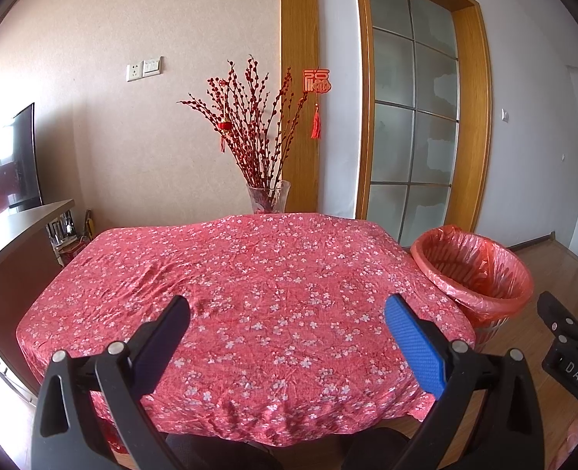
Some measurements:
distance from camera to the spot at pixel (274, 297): 0.316 m
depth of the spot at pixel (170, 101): 0.795 m
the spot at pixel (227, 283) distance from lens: 0.341 m
